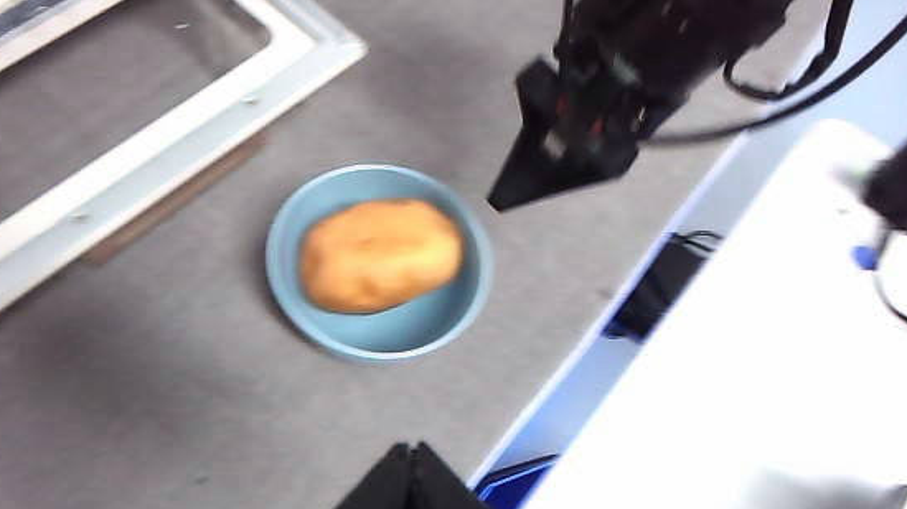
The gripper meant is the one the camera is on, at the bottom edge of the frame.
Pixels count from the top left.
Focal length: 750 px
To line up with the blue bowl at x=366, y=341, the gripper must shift left.
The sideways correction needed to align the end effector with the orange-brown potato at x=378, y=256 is two centimetres to the left.
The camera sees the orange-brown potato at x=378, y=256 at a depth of forty-one centimetres.
